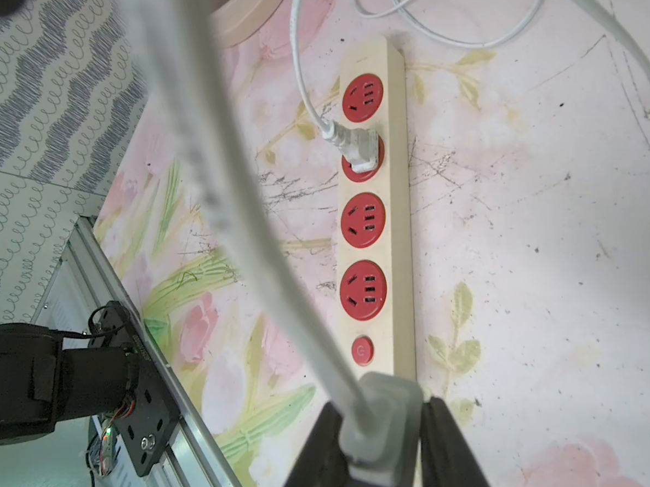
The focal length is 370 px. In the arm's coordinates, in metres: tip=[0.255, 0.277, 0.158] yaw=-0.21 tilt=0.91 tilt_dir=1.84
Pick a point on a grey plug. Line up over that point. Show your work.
Grey plug: at (380, 429)
Spot straight below the gripper: (508, 374)
Offset right in the picture ≈ 0.010 m (as if seen from straight overhead; perspective puts the point's pixel left of the landing spot)
Offset up in the picture ≈ 0.001 m
Picture right, in the arm's axes = (cos(yaw), sin(yaw)) = (cos(-0.21), sin(-0.21)) = (0.978, -0.208)
Picture up, in the arm's axes = (-sin(yaw), cos(yaw)) = (0.208, 0.978)
Move = offset right × picture right + offset up × picture up = 0.010 × (0.978, -0.208) + 0.001 × (0.208, 0.978) = (0.010, -0.001) m
Target = tip + move = (0.255, 0.277) + (0.010, -0.001) = (0.265, 0.276) m
Length of the move = √(0.010² + (-0.001)²) = 0.010 m
Lined up before moving (within 0.02 m)? 0.010 < 0.02, so yes
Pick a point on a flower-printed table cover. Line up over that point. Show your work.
Flower-printed table cover: at (599, 287)
Spot straight below the gripper: (508, 374)
Offset right in the picture ≈ 0.053 m
Offset up in the picture ≈ 0.044 m
Picture right, in the arm's axes = (cos(yaw), sin(yaw)) = (cos(-0.21), sin(-0.21)) = (0.978, -0.208)
Picture up, in the arm's axes = (-sin(yaw), cos(yaw)) = (0.208, 0.978)
Move = offset right × picture right + offset up × picture up = 0.053 × (0.978, -0.208) + 0.044 × (0.208, 0.978) = (0.061, 0.032) m
Target = tip + move = (0.255, 0.277) + (0.061, 0.032) = (0.316, 0.309) m
Length of the move = √(0.061² + 0.032²) = 0.069 m
Lined up before moving (within 0.02 m)? 0.069 ≥ 0.02, so no
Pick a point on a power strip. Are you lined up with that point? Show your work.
Power strip: at (400, 229)
Spot straight below the gripper: (508, 374)
Offset right in the picture ≈ -0.061 m
Offset up in the picture ≈ 0.085 m
Picture right, in the arm's axes = (cos(yaw), sin(yaw)) = (cos(-0.21), sin(-0.21)) = (0.978, -0.208)
Picture up, in the arm's axes = (-sin(yaw), cos(yaw)) = (0.208, 0.978)
Move = offset right × picture right + offset up × picture up = -0.061 × (0.978, -0.208) + 0.085 × (0.208, 0.978) = (-0.042, 0.096) m
Target = tip + move = (0.255, 0.277) + (-0.042, 0.096) = (0.213, 0.373) m
Length of the move = √((-0.042)² + 0.096²) = 0.105 m
Lined up (within 0.02 m)? 0.105 ≥ 0.02, so no
